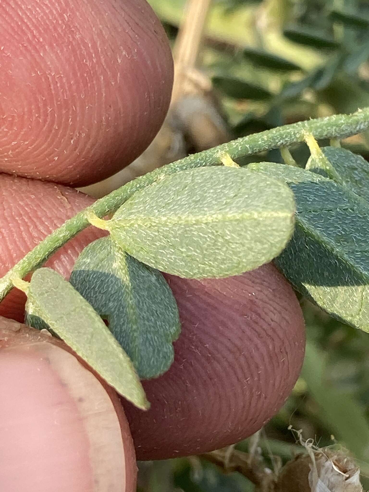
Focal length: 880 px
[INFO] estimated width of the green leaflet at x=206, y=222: 1.0 cm.
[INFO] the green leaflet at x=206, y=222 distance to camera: 7.5 cm.
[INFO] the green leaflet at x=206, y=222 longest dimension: 1.6 cm.
